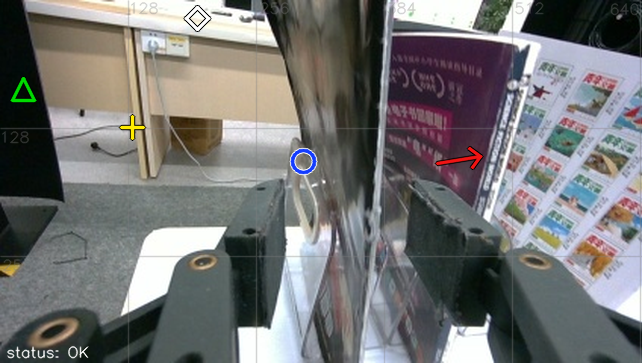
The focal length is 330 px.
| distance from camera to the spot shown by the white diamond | 1.27 metres |
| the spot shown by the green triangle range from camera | 0.90 metres |
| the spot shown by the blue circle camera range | 0.27 metres |
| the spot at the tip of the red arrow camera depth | 0.16 metres |
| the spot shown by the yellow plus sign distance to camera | 1.95 metres |
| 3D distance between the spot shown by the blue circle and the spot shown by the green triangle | 1.04 metres |
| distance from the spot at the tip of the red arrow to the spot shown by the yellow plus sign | 2.18 metres |
